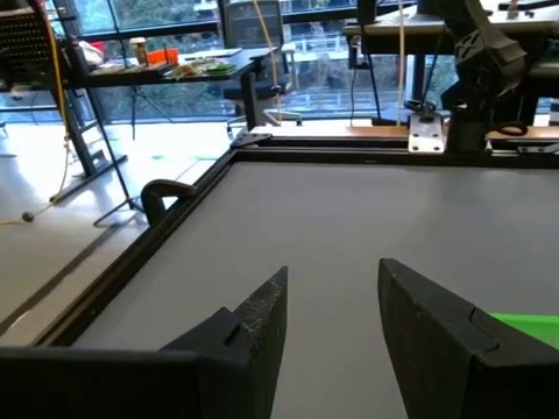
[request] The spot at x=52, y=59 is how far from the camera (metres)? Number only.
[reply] 1.905
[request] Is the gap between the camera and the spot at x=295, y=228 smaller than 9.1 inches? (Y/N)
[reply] N
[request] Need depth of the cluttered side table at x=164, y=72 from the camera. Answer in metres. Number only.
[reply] 1.920
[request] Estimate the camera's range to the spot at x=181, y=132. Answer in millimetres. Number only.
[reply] 3530
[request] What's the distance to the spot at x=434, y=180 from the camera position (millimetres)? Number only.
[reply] 509
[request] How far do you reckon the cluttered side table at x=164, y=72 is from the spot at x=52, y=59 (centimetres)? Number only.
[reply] 55.5
